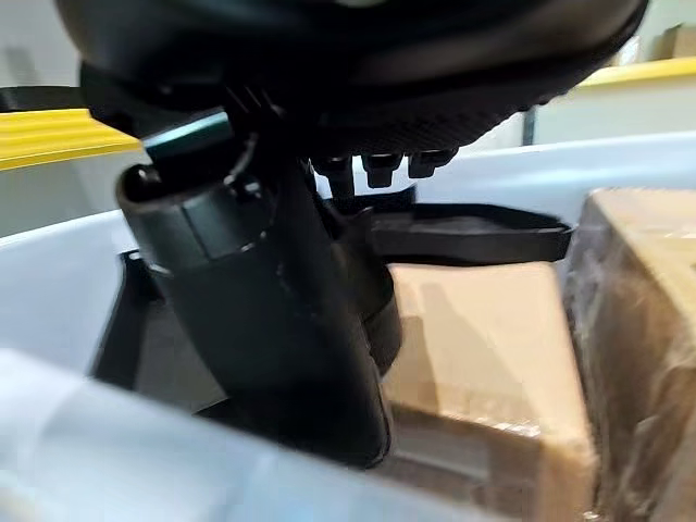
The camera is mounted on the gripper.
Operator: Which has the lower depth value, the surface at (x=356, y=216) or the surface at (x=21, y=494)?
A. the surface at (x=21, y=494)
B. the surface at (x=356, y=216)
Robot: A
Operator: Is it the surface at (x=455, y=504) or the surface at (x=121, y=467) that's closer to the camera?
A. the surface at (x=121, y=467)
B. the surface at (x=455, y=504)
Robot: A
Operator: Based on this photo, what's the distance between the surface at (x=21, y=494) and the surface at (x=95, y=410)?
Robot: 24 mm.
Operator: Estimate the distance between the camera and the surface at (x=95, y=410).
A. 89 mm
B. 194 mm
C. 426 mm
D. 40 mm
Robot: A
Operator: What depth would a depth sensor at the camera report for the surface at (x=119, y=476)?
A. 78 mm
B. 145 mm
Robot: A
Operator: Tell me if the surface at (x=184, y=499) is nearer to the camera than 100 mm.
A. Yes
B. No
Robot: A
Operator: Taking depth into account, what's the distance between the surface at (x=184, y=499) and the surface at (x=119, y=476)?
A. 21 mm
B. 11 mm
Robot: A
